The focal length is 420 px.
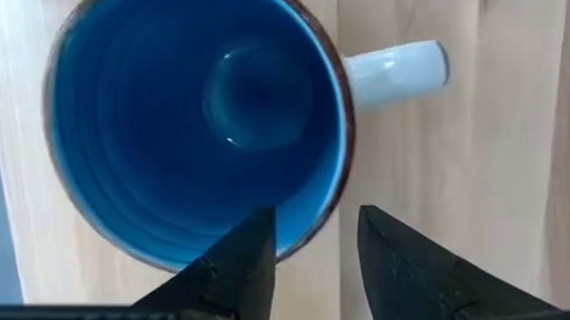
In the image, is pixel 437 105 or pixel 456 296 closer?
pixel 456 296

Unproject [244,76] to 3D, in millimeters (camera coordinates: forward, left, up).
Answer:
(200, 19, 40)

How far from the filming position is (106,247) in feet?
0.795

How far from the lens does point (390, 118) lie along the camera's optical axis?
24.4 cm

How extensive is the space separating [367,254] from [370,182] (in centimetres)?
16.3

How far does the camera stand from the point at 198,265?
0.236 feet

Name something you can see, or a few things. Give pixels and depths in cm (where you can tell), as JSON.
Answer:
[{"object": "blue mug", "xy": [197, 110]}, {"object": "low wooden shelf", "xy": [62, 254], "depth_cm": 24.9}]

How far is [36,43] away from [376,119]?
192mm

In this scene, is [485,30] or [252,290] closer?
[252,290]

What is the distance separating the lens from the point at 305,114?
20.4 cm

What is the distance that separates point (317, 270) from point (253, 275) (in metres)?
0.161

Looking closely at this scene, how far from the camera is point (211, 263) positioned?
0.238 ft

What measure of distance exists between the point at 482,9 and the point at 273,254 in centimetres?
19.9

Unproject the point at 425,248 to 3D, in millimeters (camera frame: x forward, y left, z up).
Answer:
(80, -27, -17)

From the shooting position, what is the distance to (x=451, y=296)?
63 millimetres

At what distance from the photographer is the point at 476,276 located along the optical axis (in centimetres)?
6.9

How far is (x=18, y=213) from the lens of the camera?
248 mm

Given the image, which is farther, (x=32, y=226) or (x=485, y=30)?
(x=32, y=226)
